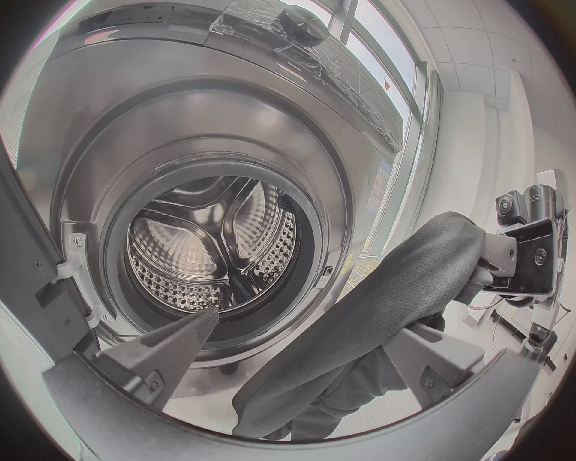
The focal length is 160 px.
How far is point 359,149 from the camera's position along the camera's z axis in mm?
209

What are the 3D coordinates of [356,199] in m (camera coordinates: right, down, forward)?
(0.121, -0.054, 0.256)

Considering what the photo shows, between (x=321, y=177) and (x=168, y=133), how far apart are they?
0.603 ft

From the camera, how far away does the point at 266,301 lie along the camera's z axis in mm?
335

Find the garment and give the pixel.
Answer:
(372,312)

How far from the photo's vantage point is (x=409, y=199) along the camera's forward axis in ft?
5.26

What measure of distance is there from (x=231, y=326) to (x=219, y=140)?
0.33m

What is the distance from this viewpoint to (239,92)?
11.2 cm

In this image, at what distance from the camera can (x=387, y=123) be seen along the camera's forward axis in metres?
0.21

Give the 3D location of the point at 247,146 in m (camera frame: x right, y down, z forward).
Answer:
(-0.040, -0.086, 0.144)

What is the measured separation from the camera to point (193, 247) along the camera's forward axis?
431 mm

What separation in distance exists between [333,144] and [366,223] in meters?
0.19

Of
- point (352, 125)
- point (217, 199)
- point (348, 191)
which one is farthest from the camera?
point (217, 199)

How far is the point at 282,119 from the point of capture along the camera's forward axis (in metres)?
0.14

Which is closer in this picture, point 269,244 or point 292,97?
point 292,97

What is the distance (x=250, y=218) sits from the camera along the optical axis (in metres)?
0.51

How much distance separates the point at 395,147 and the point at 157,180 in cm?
38.3

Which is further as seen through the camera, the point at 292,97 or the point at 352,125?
the point at 352,125
